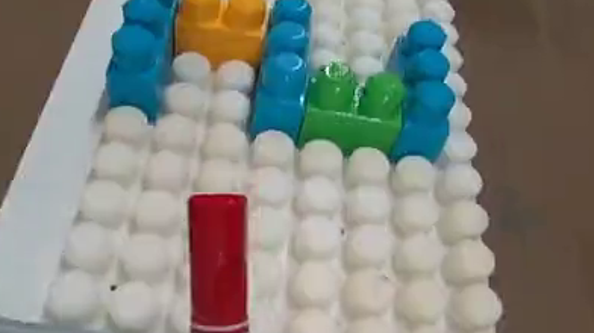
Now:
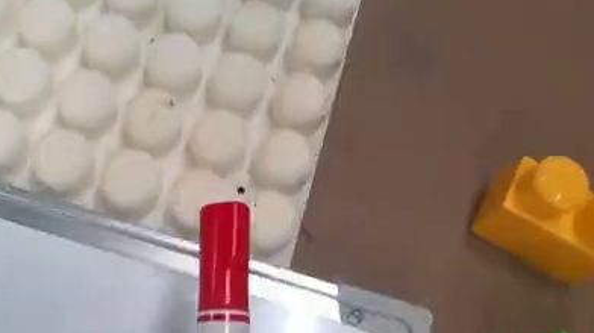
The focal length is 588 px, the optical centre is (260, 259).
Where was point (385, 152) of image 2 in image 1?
[522, 292]
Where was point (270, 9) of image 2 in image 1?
[423, 198]
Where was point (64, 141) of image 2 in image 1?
[313, 317]
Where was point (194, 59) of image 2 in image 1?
[385, 241]
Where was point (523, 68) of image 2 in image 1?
[592, 215]
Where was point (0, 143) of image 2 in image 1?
[264, 326]
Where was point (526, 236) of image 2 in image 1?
out of view
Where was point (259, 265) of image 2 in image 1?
out of view
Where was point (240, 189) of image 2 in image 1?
out of view
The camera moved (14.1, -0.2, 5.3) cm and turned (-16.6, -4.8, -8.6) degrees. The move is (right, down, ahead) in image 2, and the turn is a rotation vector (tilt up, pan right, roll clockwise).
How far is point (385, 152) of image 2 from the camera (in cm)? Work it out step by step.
Same point in image 1: (522, 292)
Lens distortion: small
With the camera's turn undone = (522, 292) rotated by (16.6, 4.8, 8.6) degrees = (593, 163)
Shift in x = 593 - 385 = 208 px
Pixels from centre = 593 - 260 = 333 px
Depth = (focal length · move right - pixels from centre · move ahead) / shift = (588 · 14.1 - 333 · 5.3) / 208 = (8290.8 - 1764.9) / 208 = 6525.9 / 208 = 31.4 cm
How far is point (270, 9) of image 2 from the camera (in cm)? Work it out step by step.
Same point in image 1: (423, 198)
Lens distortion: small
With the camera's turn undone = (423, 198) rotated by (16.6, 4.8, 8.6) degrees = (513, 44)
Shift in x = 513 - 270 = 243 px
Pixels from centre = 513 - 260 = 253 px
Depth = (focal length · move right - pixels from centre · move ahead) / shift = (588 · 14.1 - 253 · 5.3) / 243 = (8290.8 - 1340.9) / 243 = 6949.9 / 243 = 28.6 cm
